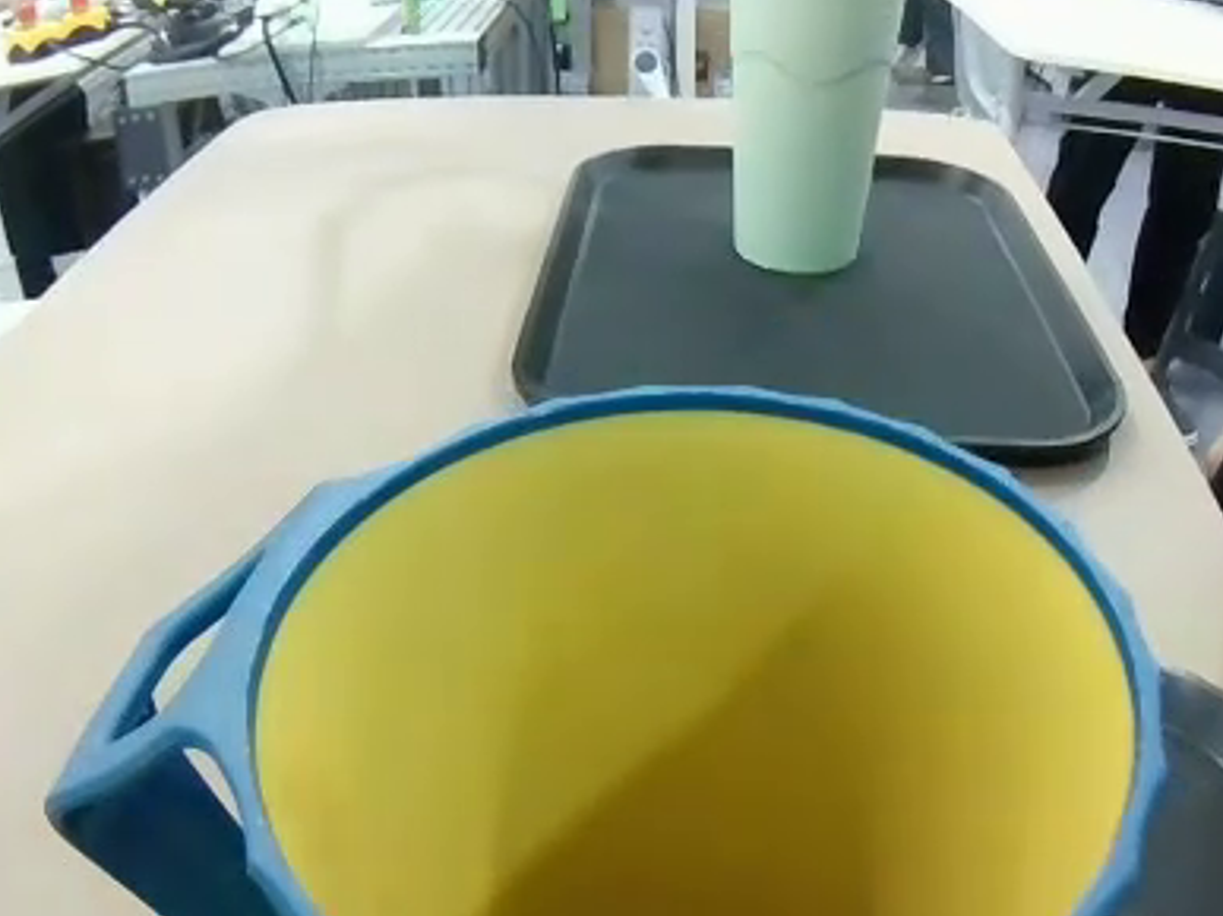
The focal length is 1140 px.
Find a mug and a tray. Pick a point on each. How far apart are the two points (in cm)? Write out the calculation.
Mug: at (687, 743), depth ≈ 15.2 cm
Tray: at (952, 333), depth ≈ 53.2 cm
Gap across the image ≈ 18.4 cm
Depth gap = 53.2 − 15.2 = 38.0 cm
Distance = √(gap across the image² + depth gap²) = √(18.4² + 38.0²) = 42.2 cm
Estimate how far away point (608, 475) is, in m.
0.130
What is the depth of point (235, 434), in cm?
45.4
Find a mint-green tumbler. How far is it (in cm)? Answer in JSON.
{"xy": [813, 11], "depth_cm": 48.1}
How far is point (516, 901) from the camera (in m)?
0.154
